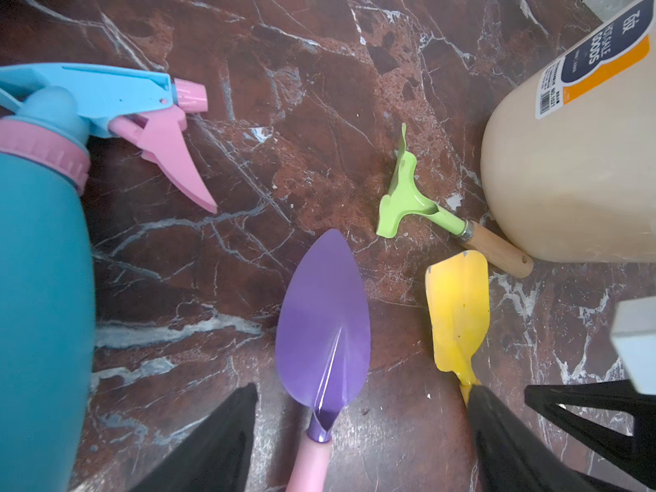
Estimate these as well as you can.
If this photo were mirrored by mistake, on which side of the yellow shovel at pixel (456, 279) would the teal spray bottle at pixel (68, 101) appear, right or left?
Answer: Right
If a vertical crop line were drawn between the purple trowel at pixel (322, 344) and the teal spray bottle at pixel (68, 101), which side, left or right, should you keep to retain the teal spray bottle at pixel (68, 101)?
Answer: Left
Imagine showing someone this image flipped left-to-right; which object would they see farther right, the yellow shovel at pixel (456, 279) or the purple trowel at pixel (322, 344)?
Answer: The purple trowel
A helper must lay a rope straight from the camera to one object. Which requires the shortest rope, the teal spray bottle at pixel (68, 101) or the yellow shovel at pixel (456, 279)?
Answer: The teal spray bottle
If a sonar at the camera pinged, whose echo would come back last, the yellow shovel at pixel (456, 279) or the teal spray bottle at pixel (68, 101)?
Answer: The yellow shovel
